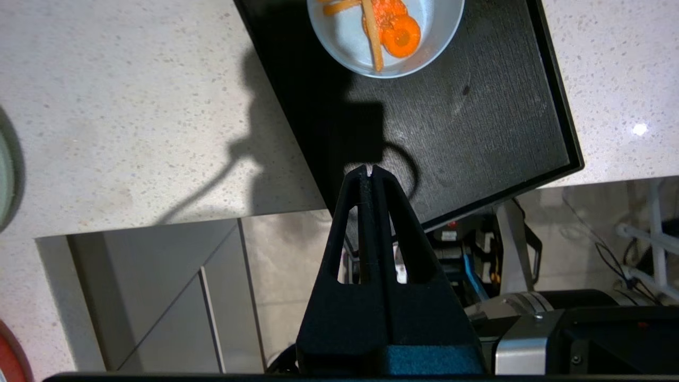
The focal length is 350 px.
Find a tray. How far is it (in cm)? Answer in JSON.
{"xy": [477, 122], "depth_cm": 33.2}
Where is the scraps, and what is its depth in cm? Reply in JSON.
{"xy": [390, 28], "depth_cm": 29.8}
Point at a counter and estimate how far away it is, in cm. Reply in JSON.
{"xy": [133, 106], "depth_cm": 32.1}
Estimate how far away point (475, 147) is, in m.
0.337
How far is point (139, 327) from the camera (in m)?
0.529
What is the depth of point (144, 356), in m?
0.537
